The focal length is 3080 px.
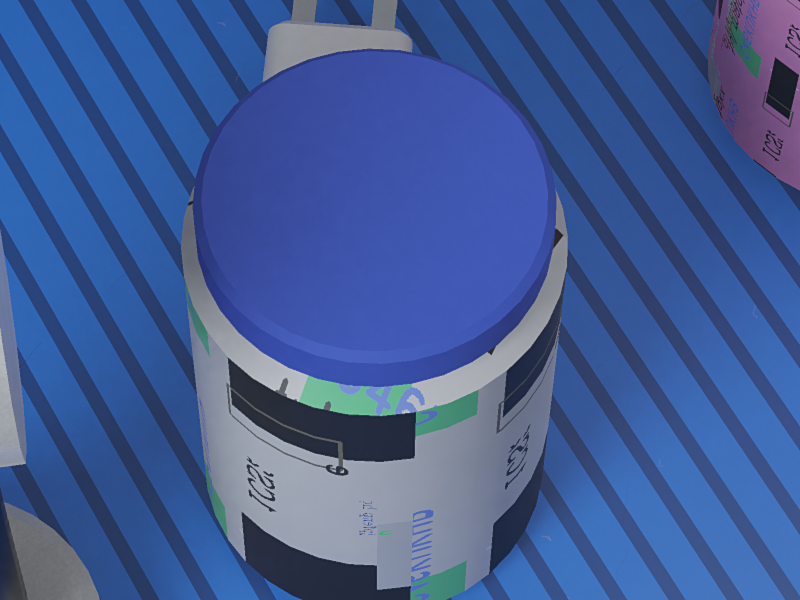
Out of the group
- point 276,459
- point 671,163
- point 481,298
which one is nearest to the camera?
point 481,298

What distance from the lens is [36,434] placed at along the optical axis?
0.798 m

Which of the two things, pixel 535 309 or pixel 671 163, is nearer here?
pixel 535 309

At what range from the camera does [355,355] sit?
655 mm

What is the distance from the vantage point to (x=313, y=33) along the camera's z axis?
829 millimetres

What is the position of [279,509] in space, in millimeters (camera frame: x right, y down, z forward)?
(-29, 50, 728)

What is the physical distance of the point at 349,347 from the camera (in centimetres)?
65.5

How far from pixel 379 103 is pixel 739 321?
0.170 metres

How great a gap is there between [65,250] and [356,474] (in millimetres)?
159

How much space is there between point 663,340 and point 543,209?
150 millimetres

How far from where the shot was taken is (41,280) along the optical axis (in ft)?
2.690

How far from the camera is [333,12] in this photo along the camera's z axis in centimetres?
86.1

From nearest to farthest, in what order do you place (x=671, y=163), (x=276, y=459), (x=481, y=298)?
(x=481, y=298) → (x=276, y=459) → (x=671, y=163)

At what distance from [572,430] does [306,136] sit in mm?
154

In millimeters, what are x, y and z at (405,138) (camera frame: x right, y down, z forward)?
(1, -36, 680)

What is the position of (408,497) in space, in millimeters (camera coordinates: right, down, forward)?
(2, 45, 709)

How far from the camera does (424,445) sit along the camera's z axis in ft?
2.252

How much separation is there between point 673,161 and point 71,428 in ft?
0.589

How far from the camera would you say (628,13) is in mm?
862

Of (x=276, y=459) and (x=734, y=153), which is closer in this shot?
(x=276, y=459)

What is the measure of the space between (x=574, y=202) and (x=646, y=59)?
0.166 ft

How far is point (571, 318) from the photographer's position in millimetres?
816
